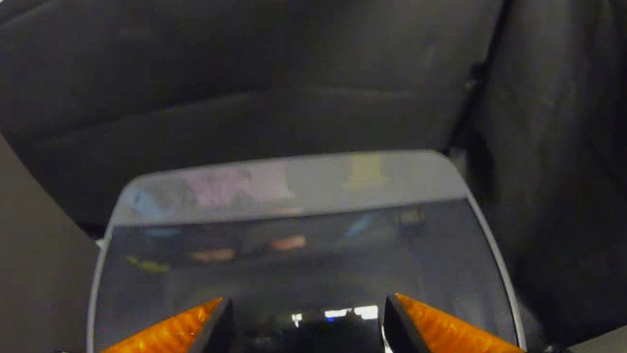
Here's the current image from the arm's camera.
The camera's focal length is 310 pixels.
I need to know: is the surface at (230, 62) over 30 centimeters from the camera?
Yes

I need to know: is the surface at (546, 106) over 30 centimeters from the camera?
Yes

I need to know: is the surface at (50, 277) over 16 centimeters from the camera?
Yes

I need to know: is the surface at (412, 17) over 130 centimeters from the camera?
No

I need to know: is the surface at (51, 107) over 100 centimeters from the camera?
No

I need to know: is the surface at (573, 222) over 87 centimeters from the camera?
No

